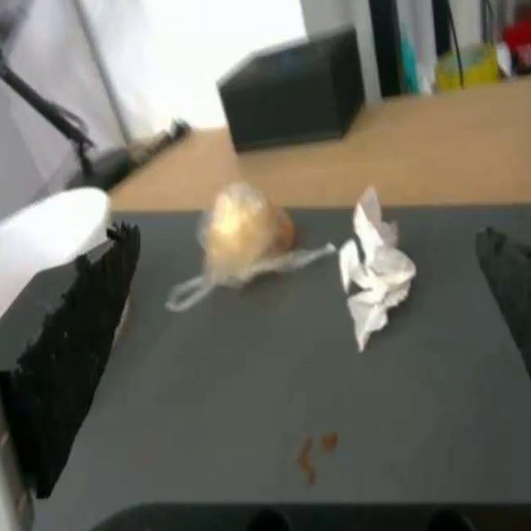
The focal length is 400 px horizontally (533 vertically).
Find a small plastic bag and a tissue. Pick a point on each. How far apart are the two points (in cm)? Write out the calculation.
Small plastic bag: pixel (247, 234), depth ≈ 39.2 cm
Tissue: pixel (382, 274), depth ≈ 32.0 cm
Gap in the image plane ≈ 11.5 cm
Depth gap = 39.2 - 32.0 = 7.2 cm
Straight-line distance = √(gap in the image plane² + depth gap²) = √(11.5² + 7.2²) = 13.6 cm
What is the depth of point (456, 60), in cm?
91.0
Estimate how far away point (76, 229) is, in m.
0.47
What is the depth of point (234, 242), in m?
0.40
